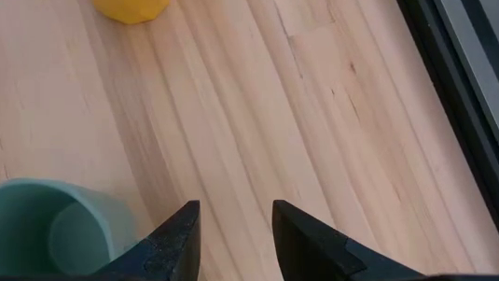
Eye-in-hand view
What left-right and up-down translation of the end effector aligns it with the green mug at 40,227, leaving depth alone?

135 mm left; 67 mm down.

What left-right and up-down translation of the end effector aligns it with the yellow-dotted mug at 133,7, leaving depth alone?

71 mm left; 85 mm up.

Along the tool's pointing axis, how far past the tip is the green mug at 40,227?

92 mm.

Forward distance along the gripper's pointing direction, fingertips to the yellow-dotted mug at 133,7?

167 mm.

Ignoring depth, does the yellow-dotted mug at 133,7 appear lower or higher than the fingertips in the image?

Higher.

